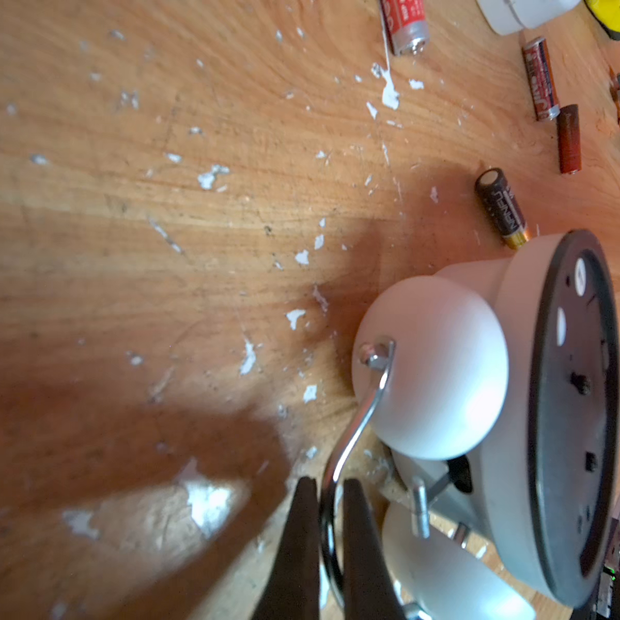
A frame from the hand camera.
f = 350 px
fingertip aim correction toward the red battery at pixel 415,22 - right by 27 mm, up by 115 mm
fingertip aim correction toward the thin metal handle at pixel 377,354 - right by 10 mm, up by 32 mm
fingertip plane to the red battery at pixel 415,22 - 93 mm
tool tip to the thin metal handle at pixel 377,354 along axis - 18 mm
